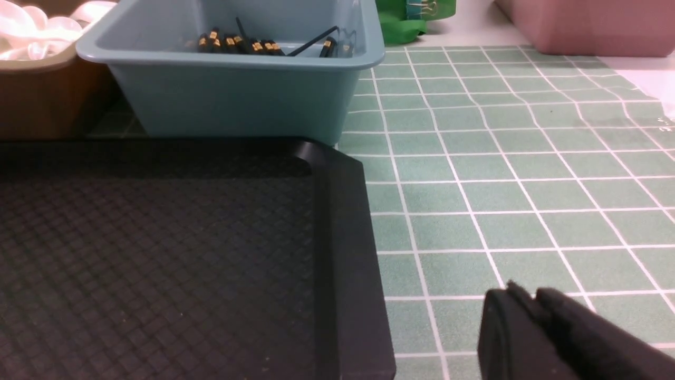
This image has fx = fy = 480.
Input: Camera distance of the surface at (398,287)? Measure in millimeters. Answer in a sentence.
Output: The range from the camera to the surface at (398,287) is 302 mm.
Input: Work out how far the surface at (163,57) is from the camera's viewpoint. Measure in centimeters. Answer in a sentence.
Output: The distance from the camera to the surface at (163,57) is 34.9 cm.
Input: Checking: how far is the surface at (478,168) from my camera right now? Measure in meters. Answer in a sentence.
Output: Looking through the camera, the surface at (478,168) is about 0.407 m away.
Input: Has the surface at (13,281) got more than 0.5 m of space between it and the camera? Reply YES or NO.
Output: NO
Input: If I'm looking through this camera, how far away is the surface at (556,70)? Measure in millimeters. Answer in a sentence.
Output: The surface at (556,70) has a depth from the camera of 564 mm.
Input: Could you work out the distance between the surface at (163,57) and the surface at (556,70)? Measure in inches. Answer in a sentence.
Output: Between the surface at (163,57) and the surface at (556,70), the distance is 17.2 in.
